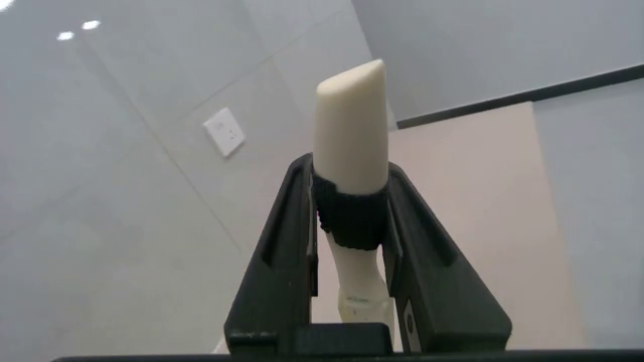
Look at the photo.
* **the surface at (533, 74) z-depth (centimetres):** 195.9
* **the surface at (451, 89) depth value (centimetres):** 205.8
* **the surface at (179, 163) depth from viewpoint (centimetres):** 63.7
